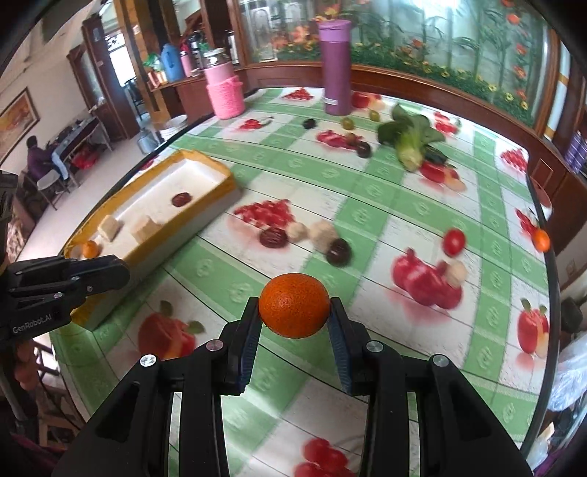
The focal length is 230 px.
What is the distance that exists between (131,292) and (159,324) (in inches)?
2.71

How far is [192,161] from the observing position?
1.147ft

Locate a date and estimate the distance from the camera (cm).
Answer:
(273, 237), 23.5 cm

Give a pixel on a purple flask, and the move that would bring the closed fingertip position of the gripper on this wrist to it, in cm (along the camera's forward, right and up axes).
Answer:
(336, 66), offset (20.5, 8.6, 38.7)

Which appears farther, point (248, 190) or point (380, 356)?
point (248, 190)

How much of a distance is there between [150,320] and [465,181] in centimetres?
48.7

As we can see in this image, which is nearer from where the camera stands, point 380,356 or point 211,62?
point 380,356

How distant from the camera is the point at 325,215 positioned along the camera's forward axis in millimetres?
262

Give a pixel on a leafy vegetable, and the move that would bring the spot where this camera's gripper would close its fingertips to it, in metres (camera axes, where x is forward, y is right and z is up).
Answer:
(409, 138), offset (0.155, 0.180, 0.201)

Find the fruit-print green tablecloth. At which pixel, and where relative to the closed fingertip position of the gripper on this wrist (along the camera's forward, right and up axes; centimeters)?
(367, 191), offset (15.1, 9.9, 10.7)

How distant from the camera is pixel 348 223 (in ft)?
0.828

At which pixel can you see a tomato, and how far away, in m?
[454, 241], 0.198 m

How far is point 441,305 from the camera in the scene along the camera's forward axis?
18.4cm

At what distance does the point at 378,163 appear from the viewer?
0.315 meters

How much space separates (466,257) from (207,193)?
31.4 cm

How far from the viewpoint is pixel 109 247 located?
0.903ft

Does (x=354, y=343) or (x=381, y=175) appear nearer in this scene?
(x=354, y=343)

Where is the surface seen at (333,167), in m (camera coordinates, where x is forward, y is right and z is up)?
(0.313, 0.061, 0.113)

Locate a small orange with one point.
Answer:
(541, 239)

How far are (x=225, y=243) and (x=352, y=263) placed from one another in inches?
5.61

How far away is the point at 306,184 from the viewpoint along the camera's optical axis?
0.298 metres

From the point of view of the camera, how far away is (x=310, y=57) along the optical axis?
0.943 meters

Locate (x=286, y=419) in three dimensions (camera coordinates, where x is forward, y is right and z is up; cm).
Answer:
(14.4, -0.4, -14.2)
